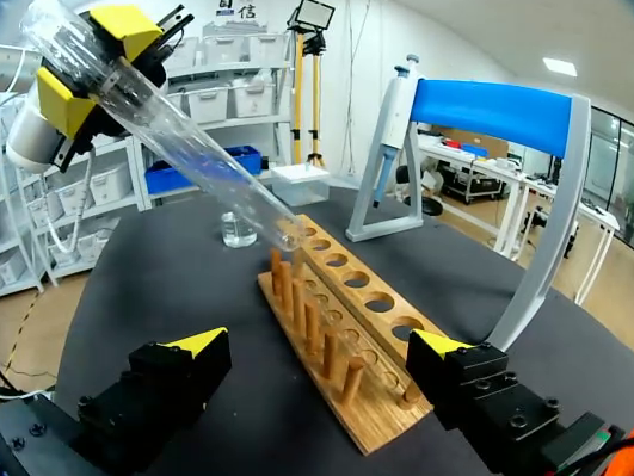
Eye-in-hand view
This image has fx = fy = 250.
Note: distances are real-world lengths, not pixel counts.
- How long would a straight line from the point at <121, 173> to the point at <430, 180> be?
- ~2.98 m
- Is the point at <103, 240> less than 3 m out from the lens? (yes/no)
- yes
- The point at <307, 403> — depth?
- ~0.18 m
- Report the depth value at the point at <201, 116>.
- ~1.39 m
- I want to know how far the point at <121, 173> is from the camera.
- ~1.38 m
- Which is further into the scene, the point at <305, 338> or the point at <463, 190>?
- the point at <463, 190>
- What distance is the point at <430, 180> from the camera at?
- ~2.61 m
